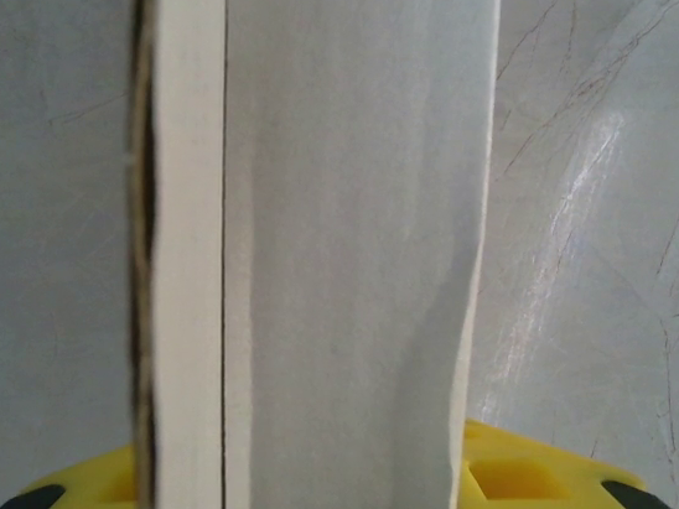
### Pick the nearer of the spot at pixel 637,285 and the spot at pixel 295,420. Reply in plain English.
Going with the spot at pixel 295,420.

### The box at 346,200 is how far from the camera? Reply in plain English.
5.7 cm from the camera.

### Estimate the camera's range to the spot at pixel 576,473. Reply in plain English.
Looks like 6.7 cm.

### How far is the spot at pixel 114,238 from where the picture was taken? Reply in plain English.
The camera is 17.5 cm from the spot at pixel 114,238.

